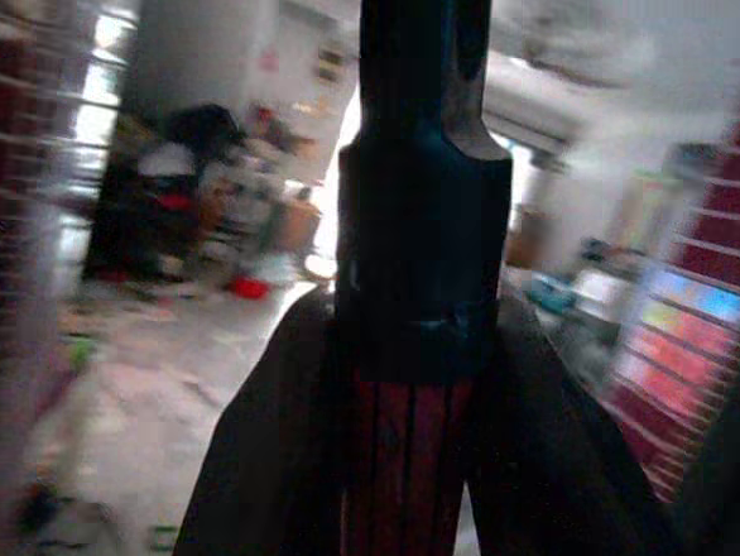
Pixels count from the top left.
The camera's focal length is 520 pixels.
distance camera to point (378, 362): 6.9 cm
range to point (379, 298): 6.6 cm
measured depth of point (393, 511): 8.1 cm
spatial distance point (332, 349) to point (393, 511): 2.9 cm
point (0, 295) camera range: 48.9 cm
